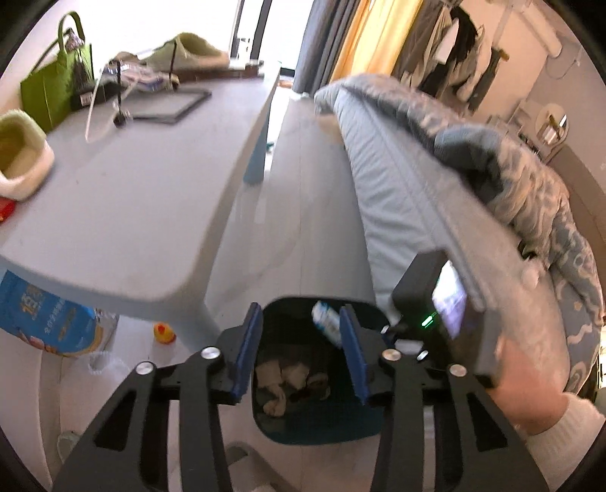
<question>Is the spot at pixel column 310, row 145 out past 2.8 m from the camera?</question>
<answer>Nope.</answer>
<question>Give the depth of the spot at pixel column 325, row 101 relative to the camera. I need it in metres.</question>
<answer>Close to 1.074 m.</answer>
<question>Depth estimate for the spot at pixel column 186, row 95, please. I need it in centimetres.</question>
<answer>28.4 cm from the camera.</answer>
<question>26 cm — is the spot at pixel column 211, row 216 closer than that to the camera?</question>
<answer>Yep.</answer>
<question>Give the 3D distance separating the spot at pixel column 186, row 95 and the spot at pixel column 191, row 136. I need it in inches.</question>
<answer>Best guess: 5.7 in.</answer>
